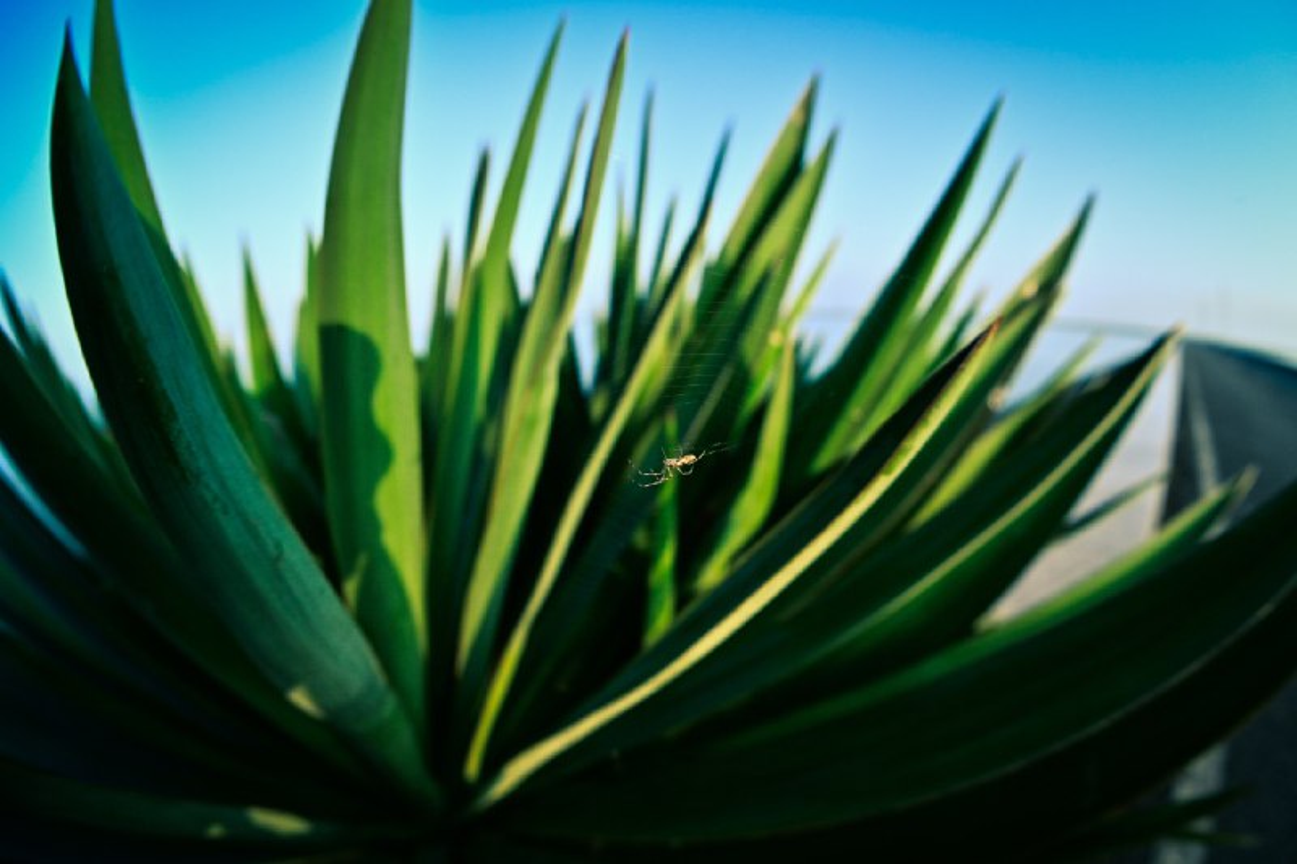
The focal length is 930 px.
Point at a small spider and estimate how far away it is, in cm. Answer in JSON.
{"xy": [675, 466], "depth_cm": 27.1}
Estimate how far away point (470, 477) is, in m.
0.366
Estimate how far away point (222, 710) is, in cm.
34.7
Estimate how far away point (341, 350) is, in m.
0.262
